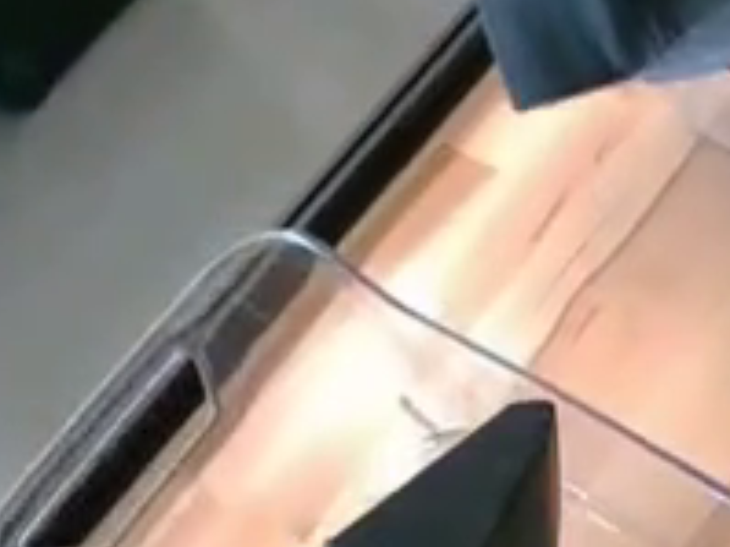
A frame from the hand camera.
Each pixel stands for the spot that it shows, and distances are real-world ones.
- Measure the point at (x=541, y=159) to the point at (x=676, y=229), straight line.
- around 0.081 m
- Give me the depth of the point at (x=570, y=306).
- around 0.447 m
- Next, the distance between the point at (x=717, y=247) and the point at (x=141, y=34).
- around 2.130 m
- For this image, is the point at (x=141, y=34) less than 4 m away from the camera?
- yes
